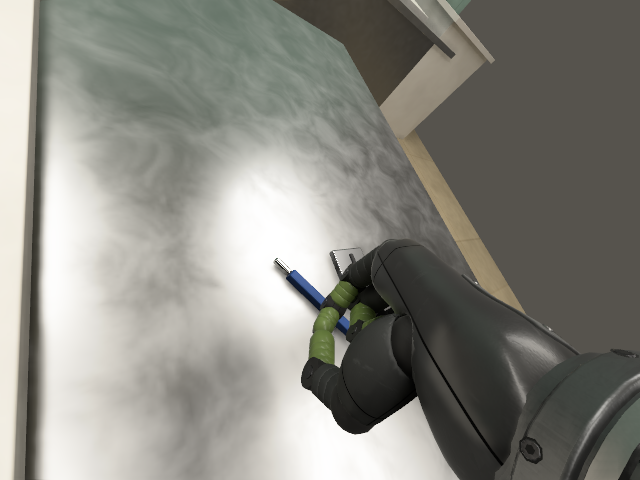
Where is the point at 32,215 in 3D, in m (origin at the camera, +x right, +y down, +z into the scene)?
(-0.183, -0.016, 0.165)

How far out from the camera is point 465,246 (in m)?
2.826

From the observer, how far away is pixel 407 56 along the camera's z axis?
2207 millimetres

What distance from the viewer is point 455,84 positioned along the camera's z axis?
2.716m

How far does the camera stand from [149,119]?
252 mm

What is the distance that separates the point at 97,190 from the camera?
196 millimetres

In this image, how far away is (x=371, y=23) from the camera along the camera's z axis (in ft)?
6.085

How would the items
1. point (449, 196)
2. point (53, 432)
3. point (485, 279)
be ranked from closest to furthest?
point (53, 432) < point (485, 279) < point (449, 196)

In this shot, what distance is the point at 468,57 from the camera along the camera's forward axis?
2445 millimetres

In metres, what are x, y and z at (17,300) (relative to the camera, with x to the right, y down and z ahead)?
(-0.153, 0.031, 0.131)

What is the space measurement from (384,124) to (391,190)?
9.08 inches

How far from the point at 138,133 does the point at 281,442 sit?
285mm

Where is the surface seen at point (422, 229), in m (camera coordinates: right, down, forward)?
(0.185, -0.019, 0.467)

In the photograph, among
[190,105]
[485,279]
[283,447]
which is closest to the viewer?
[283,447]

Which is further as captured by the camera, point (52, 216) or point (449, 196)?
point (449, 196)

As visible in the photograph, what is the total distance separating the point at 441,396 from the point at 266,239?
0.217 m

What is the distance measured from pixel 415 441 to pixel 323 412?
11.0 cm

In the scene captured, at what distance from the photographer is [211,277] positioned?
0.214 m

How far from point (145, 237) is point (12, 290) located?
0.251 feet

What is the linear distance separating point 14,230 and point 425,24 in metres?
2.698

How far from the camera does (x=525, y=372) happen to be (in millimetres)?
60

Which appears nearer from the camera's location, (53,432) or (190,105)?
(53,432)

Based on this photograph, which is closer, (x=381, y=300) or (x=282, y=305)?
(x=381, y=300)
